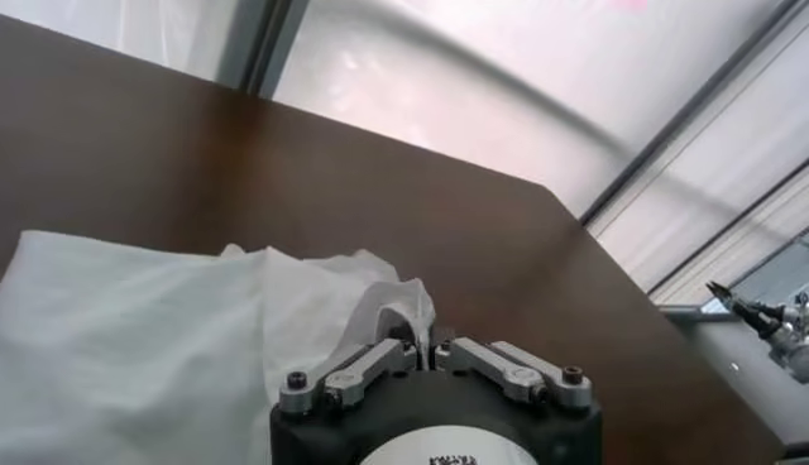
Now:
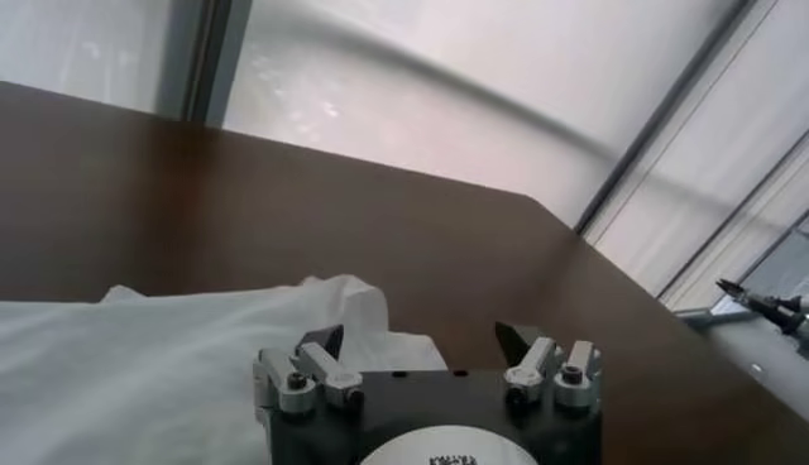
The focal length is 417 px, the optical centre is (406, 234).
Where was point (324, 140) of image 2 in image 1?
[360, 115]
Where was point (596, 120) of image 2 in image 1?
[617, 118]
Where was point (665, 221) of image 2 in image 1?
[670, 220]
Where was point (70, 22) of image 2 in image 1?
out of view
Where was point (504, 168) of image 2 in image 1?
[523, 155]
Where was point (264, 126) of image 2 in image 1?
[309, 98]
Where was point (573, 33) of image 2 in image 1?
[607, 33]
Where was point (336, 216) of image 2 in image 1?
[377, 196]
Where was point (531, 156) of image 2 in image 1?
[550, 146]
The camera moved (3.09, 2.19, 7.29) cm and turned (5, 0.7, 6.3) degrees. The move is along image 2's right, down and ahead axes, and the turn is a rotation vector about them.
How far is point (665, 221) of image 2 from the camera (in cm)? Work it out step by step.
Same point in image 1: (670, 220)
Lens distortion: small
Without the rotation = (670, 220) rotated by (-5, -0.7, -6.3) degrees = (661, 228)
Disparity in y = 228 - 221 = 7 px, too small to triangulate
Depth ~ 155.8 cm
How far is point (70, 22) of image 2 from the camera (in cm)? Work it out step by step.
Same point in image 1: out of view, so can't triangulate
Depth ~ 52.1 cm
